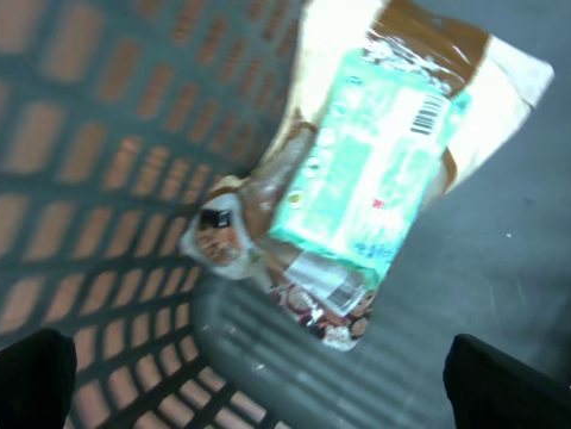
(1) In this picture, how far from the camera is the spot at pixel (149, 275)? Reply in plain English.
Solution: The depth is 23.4 cm.
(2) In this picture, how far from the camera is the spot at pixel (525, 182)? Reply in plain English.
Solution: The depth is 25.7 cm.
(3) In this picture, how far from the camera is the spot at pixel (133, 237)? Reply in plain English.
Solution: The depth is 20.4 cm.
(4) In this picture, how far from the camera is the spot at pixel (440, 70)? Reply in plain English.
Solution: The depth is 23.9 cm.
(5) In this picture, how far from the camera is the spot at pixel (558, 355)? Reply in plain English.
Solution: The depth is 24.4 cm.
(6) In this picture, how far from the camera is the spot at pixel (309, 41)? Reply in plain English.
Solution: The depth is 25.1 cm.
